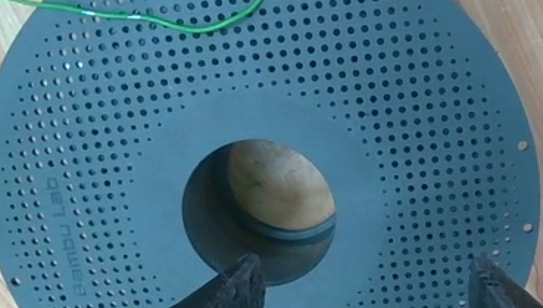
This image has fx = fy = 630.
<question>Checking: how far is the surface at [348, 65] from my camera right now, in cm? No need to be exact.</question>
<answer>21 centimeters</answer>
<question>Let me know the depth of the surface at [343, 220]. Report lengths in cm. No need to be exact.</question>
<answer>22 centimeters</answer>
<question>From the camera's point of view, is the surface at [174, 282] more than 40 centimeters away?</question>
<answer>no</answer>
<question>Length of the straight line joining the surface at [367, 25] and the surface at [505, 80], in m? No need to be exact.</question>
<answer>0.05 meters</answer>
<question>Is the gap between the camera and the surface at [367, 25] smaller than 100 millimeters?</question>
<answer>no</answer>
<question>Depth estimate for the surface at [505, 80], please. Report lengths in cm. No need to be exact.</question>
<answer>20 centimeters</answer>
